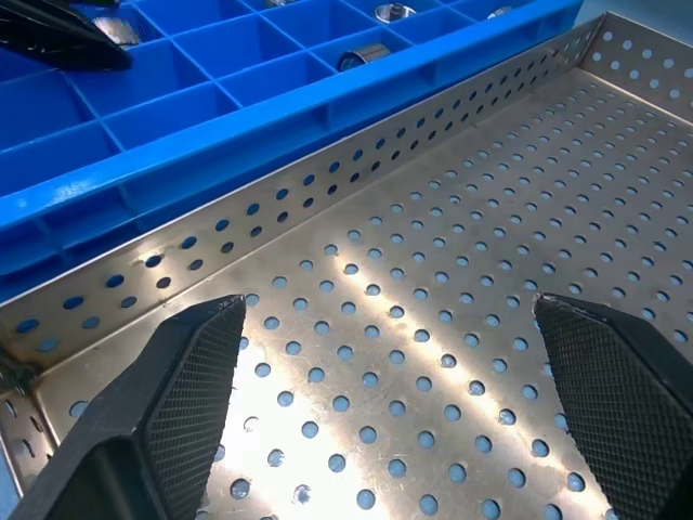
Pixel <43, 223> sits 5.8 in from the camera.
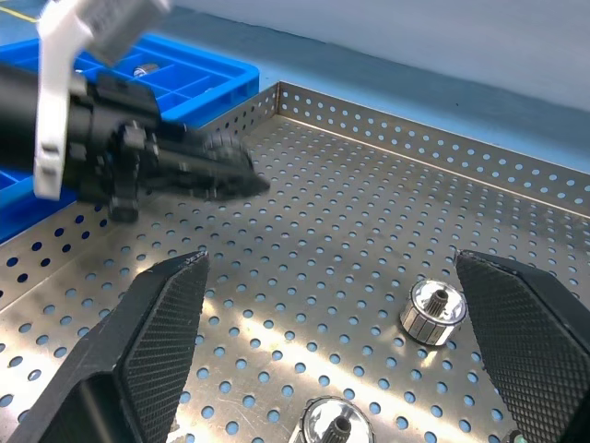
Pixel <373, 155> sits 16.4 in from the camera.
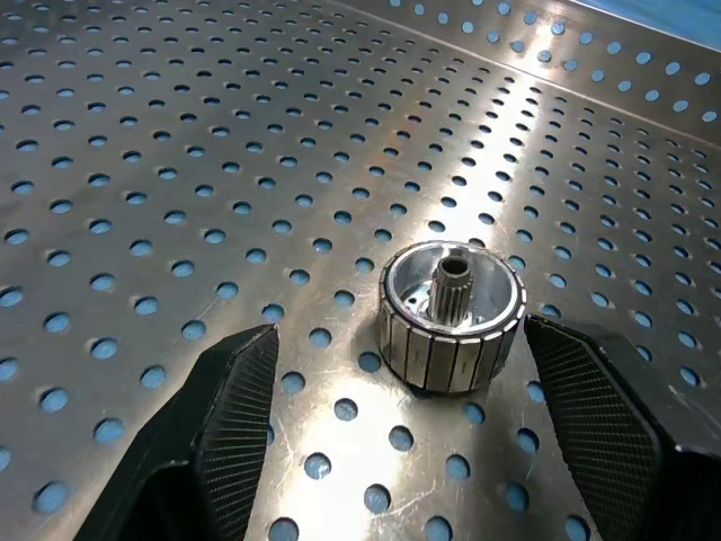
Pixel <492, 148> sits 8.3 in from the camera.
